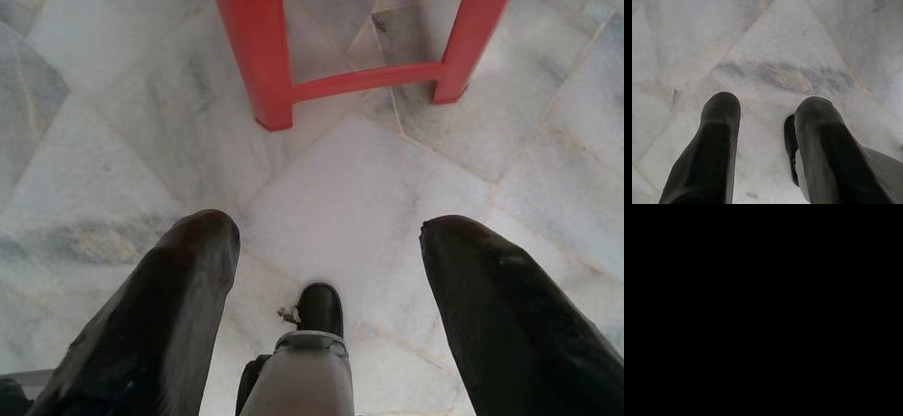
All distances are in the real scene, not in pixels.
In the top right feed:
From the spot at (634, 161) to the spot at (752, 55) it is 20 inches.
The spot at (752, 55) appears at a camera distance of 26 inches.
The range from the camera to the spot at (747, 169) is 26 inches.
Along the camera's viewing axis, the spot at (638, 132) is 27 inches out.
